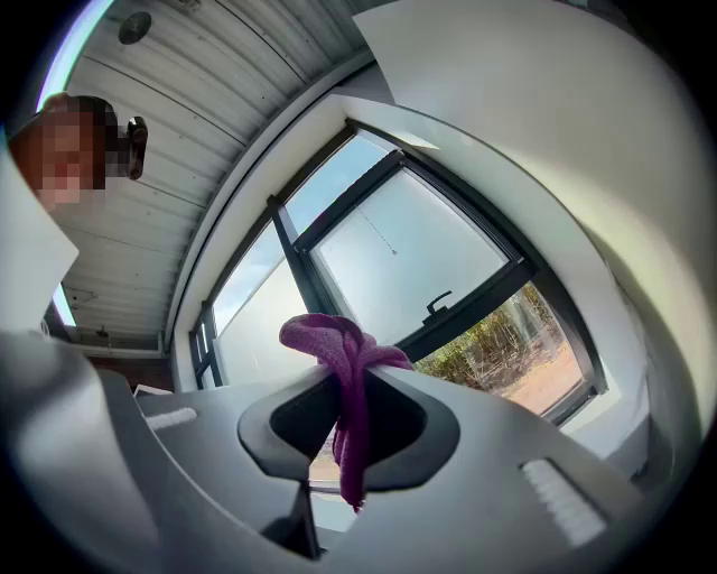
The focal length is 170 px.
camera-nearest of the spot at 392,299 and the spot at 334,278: The spot at 392,299
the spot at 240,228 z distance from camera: 145 centimetres
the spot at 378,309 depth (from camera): 81 centimetres
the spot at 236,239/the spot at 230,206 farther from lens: The spot at 236,239
